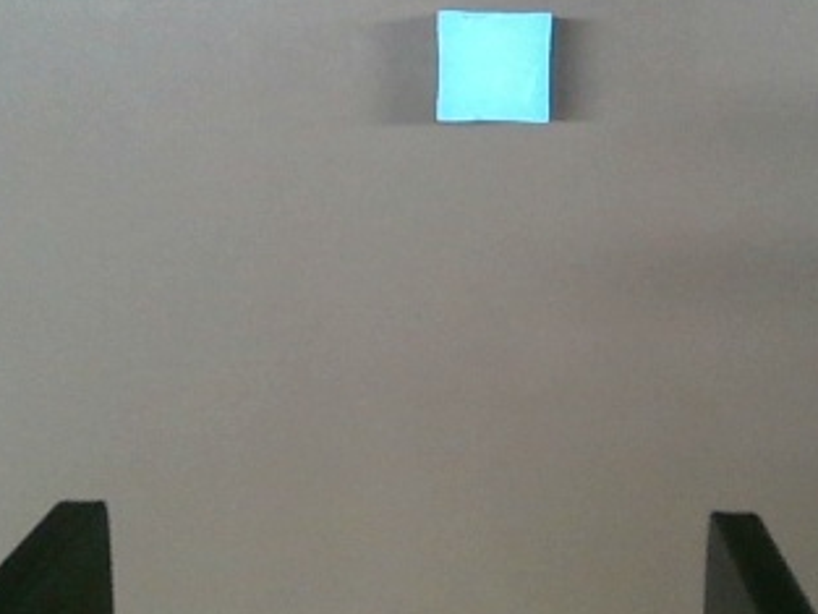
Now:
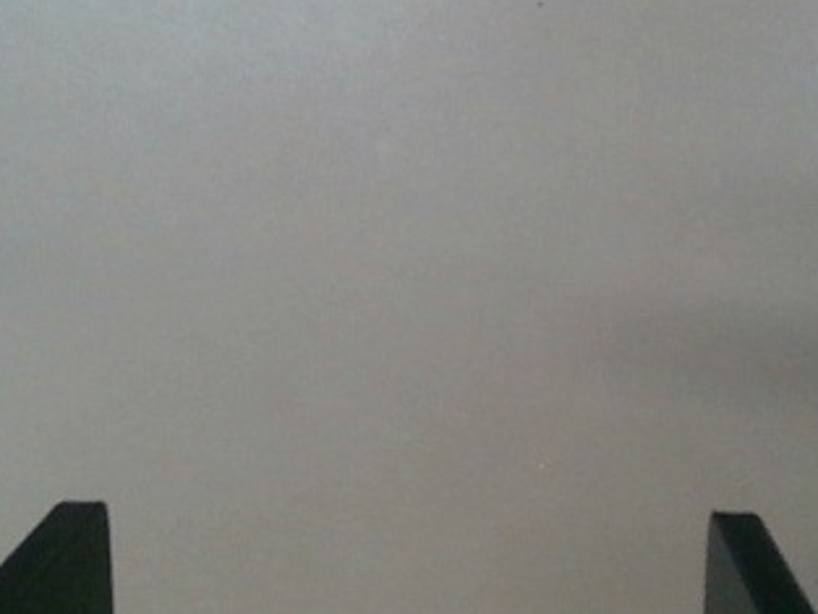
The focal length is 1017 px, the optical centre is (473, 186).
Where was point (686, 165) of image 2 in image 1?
[648, 25]
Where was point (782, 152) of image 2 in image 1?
[739, 1]
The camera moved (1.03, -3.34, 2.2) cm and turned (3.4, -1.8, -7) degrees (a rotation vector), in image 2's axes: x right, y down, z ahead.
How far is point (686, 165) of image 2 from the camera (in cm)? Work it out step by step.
In image 1: (648, 25)
Lens distortion: small
Corrected for the turn = (648, 25) rotated by (-3.4, 1.8, 7) degrees = (694, 110)
Disparity in y = 110 - 165 = -55 px
Pixels from centre = 110 - 186 = -76 px
Depth = (focal length * move down - pixels from centre * move ahead) / disparity = (1017 * (-3.34) - (-76) * 2.2) / (-55) = (-3396.78 - (-167.2)) / (-55) = -3229.58 / (-55) = 58.7 cm
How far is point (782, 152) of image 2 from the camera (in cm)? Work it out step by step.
In image 1: (739, 1)
Lens distortion: small
Corrected for the turn = (739, 1) rotated by (-3.4, 1.8, 7) degrees = (788, 97)
Disparity in y = 97 - 152 = -55 px
Pixels from centre = 97 - 186 = -89 px
Depth = (focal length * move down - pixels from centre * move ahead) / disparity = (1017 * (-3.34) - (-89) * 2.2) / (-55) = (-3396.78 - (-195.8)) / (-55) = -3200.98 / (-55) = 58.2 cm
